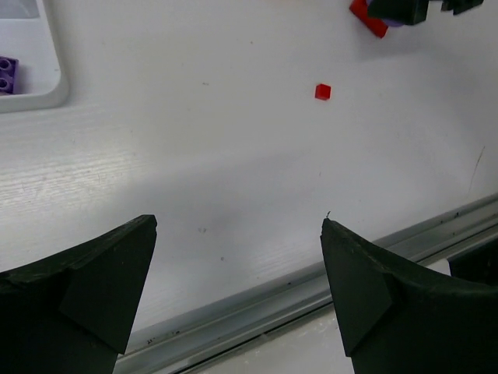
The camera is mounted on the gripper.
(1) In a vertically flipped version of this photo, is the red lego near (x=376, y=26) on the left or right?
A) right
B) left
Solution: A)
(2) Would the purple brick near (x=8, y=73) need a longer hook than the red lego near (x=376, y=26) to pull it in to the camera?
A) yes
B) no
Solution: B)
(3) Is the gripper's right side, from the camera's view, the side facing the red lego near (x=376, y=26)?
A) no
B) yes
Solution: B)
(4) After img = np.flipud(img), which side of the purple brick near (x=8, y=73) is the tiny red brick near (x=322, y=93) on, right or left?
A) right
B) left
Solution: A)
